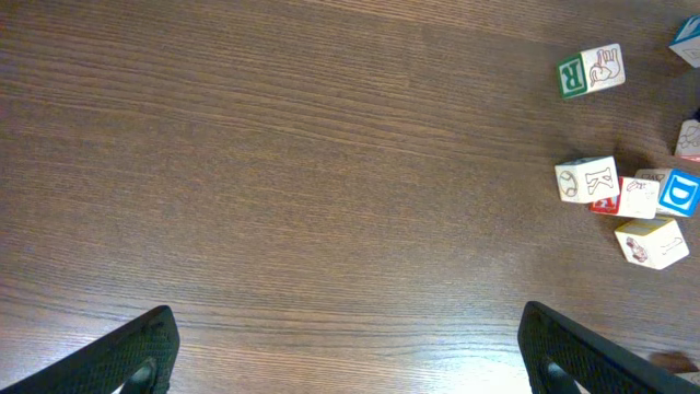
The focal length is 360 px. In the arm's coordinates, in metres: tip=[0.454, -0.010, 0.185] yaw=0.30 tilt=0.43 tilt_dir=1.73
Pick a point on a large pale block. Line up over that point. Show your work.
Large pale block: pixel (650, 236)
Going straight down, the gripper lands at: (334, 232)
Error right in the picture ≈ 0.246 m
Error up in the picture ≈ -0.001 m
Picture right, in the arm's axes = (cos(yaw), sin(yaw)) = (cos(0.30), sin(0.30)) = (0.955, 0.296)
Picture up, in the arm's axes = (-sin(yaw), cos(yaw)) = (-0.296, 0.955)
Move = error right × picture right + error up × picture up = 0.246 × (0.955, 0.296) + (-0.001) × (-0.296, 0.955) = (0.235, 0.072) m
Goal = tip + move = (0.454, -0.010) + (0.235, 0.072) = (0.689, 0.062) m
Length of the move = √(0.235² + 0.072²) = 0.246 m
Already lined up (within 0.02 m)? 0.246 ≥ 0.02, so no
